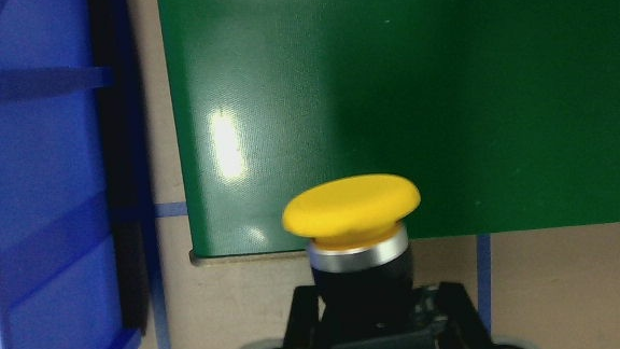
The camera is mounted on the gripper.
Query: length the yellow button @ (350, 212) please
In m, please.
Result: Probably 0.044 m.
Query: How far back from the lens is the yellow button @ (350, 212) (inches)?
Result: Close to 5.8 in.
